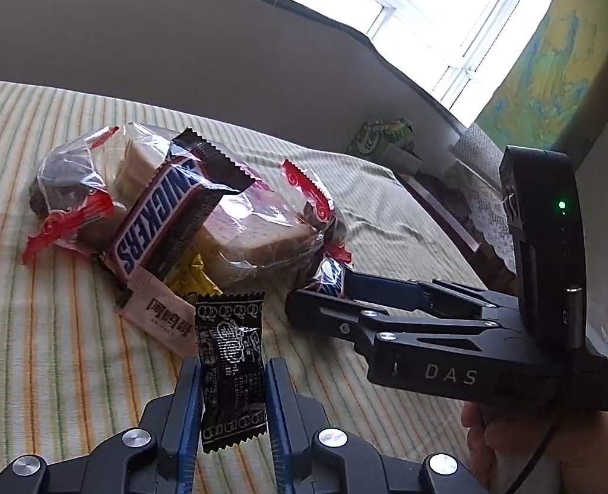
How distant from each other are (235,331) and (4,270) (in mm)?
103

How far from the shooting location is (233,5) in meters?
0.613

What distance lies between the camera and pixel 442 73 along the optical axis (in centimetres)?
202.1

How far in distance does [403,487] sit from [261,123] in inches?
34.30

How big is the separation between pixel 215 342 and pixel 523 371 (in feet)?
0.368

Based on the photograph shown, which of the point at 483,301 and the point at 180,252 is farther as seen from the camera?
the point at 483,301

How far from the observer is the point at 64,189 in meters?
0.129

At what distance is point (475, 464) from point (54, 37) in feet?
2.646

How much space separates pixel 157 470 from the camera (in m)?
0.064

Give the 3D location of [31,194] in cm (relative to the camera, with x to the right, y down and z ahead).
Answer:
(-12.2, -2.7, 13.2)

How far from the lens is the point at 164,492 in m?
0.058

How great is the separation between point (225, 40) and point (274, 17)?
11.7 cm

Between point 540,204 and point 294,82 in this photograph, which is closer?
point 540,204

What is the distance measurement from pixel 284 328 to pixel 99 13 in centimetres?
66.7

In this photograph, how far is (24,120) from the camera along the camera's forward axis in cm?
19.1

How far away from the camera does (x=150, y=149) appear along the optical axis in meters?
0.178

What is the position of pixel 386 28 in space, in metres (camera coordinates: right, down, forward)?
(0.479, -1.127, 1.634)

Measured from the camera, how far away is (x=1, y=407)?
0.078 meters

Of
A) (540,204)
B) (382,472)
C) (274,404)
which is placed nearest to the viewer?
(382,472)

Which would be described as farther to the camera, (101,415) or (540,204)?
(540,204)

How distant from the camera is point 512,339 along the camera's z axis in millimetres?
131

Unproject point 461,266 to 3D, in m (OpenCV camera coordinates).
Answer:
(0.201, 0.022, 0.435)

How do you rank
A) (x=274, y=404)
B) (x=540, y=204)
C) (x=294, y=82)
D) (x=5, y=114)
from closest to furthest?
(x=274, y=404) → (x=540, y=204) → (x=5, y=114) → (x=294, y=82)
